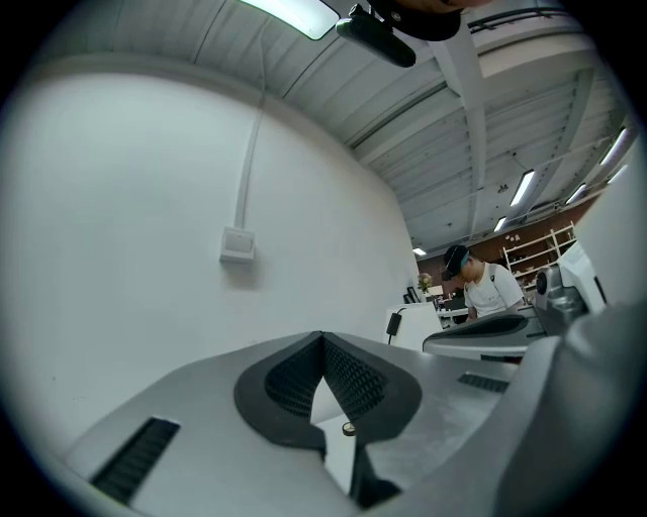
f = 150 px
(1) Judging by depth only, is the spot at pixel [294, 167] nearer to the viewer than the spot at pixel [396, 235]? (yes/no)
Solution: yes
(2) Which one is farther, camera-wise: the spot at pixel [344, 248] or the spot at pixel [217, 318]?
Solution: spot at pixel [344, 248]
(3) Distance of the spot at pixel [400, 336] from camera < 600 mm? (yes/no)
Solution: yes
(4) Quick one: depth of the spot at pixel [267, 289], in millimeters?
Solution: 442
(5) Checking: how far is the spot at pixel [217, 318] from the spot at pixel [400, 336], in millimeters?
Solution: 483
